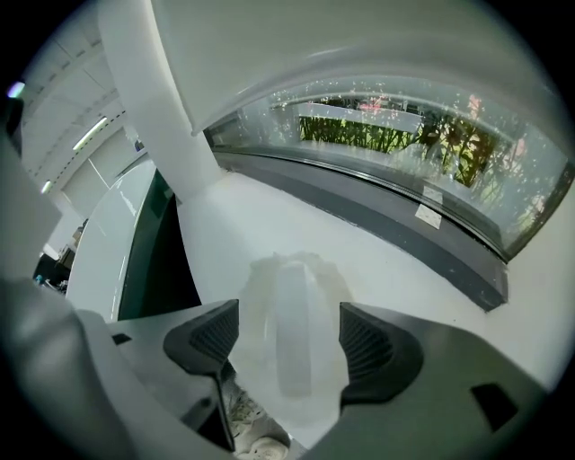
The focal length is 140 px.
Let me know the depth of pixel (285, 261).
A. 9 inches
B. 16 inches
A. 9 inches

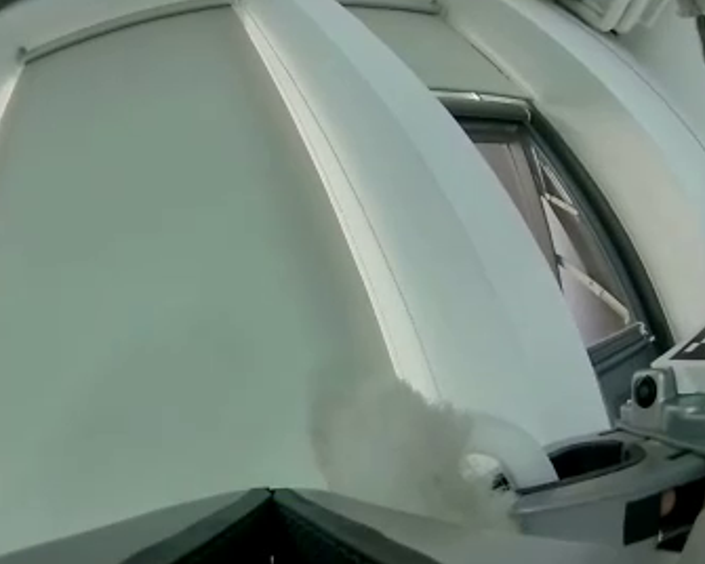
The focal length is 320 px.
Let me know the depth of pixel (99, 318).
A. 14 inches
B. 29 inches
A. 14 inches

